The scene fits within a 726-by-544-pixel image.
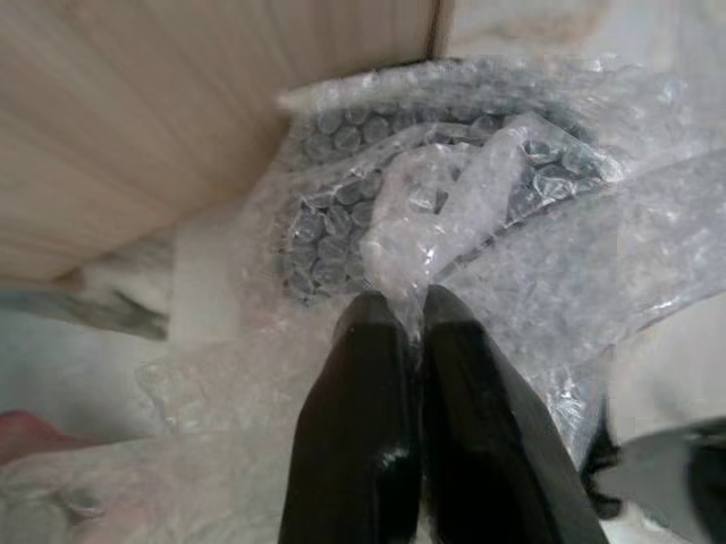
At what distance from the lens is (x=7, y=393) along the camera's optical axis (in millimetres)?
815

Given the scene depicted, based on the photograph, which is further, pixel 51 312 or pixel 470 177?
pixel 51 312

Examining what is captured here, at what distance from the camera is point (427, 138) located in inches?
5.07

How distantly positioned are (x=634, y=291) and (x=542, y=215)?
0.032 meters

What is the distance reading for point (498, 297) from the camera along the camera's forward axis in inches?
4.27

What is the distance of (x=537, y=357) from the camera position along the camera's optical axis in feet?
0.360

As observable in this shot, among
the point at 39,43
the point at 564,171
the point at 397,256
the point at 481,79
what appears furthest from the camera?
the point at 39,43

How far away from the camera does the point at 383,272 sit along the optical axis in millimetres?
93

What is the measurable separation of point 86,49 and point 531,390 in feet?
1.080

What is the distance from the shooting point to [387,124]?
16.1 centimetres

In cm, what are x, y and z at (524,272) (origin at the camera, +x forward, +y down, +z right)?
(11.2, 0.0, 3.8)

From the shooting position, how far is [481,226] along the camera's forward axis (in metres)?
0.111

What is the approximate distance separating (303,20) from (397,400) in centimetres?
35.6

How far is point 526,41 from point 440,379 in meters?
0.795

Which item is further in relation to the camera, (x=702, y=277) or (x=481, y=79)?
(x=481, y=79)

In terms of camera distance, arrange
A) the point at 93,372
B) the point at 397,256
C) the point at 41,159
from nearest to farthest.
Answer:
the point at 397,256
the point at 41,159
the point at 93,372

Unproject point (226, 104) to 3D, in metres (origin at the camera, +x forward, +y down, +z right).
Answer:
(0.404, -0.147, -0.124)

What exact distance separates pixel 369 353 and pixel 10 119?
1.175 feet

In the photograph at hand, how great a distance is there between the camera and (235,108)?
16.36 inches

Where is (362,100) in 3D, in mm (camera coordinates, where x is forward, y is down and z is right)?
(170, -63, -2)

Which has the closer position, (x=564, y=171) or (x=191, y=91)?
(x=564, y=171)

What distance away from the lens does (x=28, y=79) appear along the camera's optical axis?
11.21 inches
